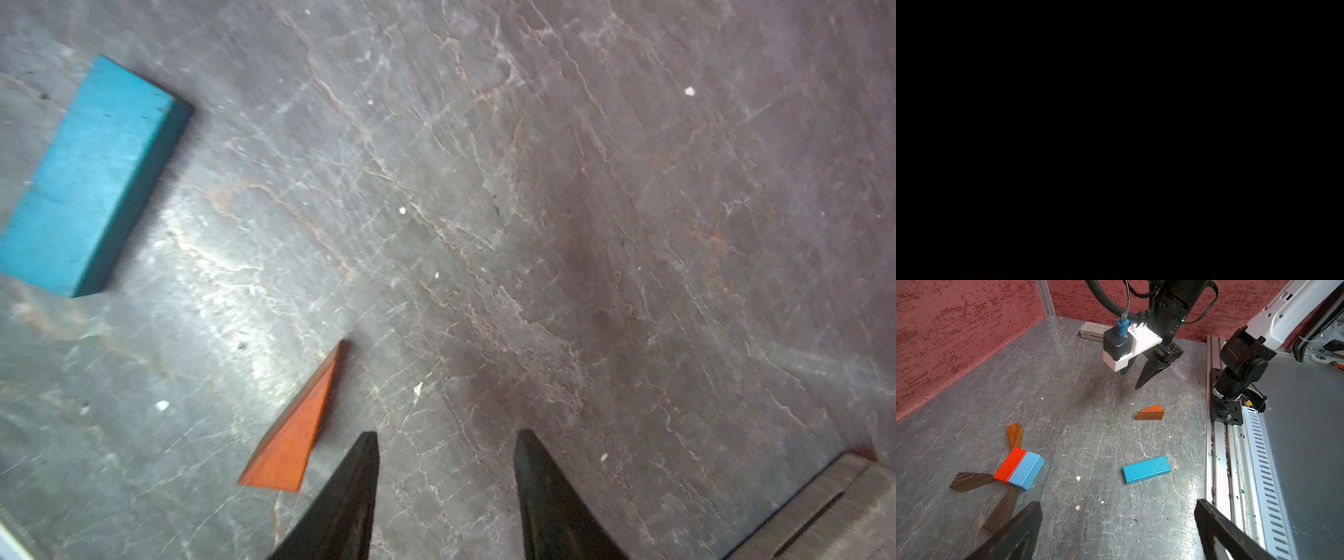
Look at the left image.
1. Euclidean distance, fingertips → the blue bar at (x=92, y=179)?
0.170 metres
